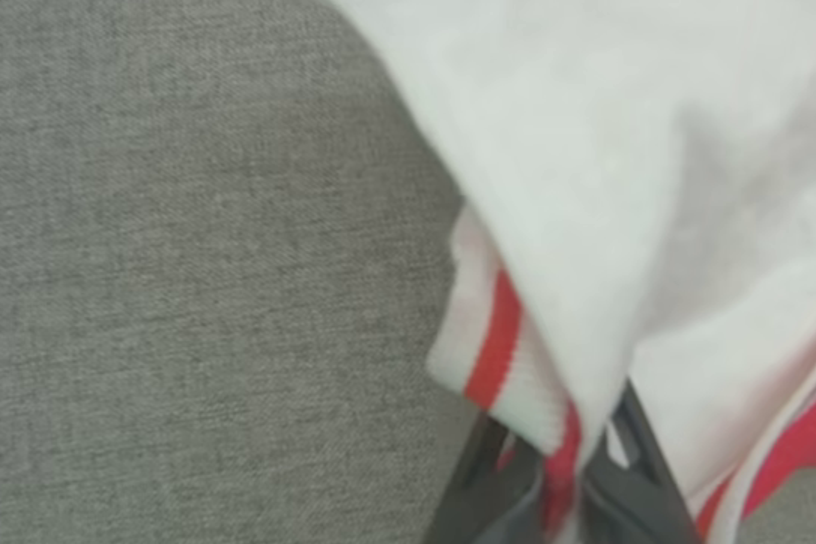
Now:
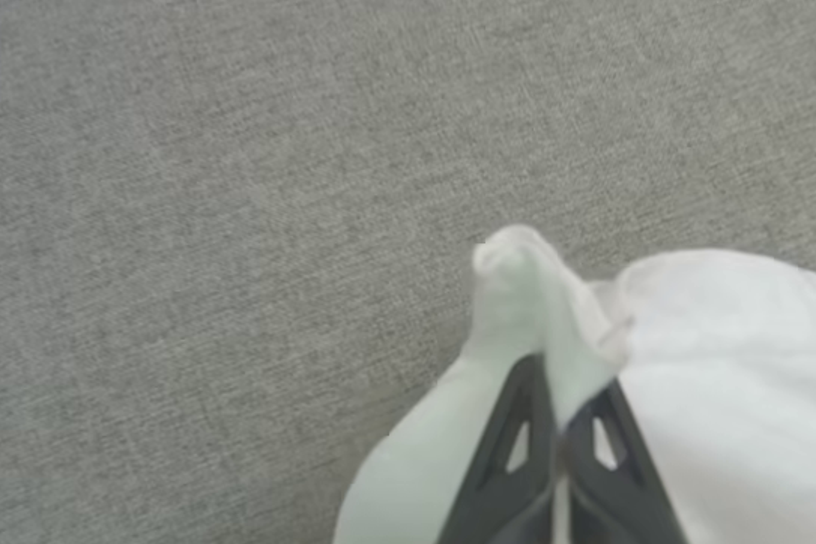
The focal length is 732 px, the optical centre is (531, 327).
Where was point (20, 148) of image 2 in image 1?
out of view
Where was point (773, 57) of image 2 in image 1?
out of view
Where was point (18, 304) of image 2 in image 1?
out of view
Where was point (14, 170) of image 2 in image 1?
out of view
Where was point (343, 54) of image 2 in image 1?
out of view
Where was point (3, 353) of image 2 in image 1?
out of view
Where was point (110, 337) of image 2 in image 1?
out of view
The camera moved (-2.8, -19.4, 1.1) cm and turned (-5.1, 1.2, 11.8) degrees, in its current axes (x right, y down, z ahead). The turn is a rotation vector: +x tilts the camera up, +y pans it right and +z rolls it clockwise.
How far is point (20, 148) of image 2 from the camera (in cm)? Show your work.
Match in image 1: out of view, so can't triangulate
Estimated depth ≈ 16.4 cm
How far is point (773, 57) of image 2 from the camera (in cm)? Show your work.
Match in image 1: out of view, so can't triangulate
Estimated depth ≈ 18.5 cm
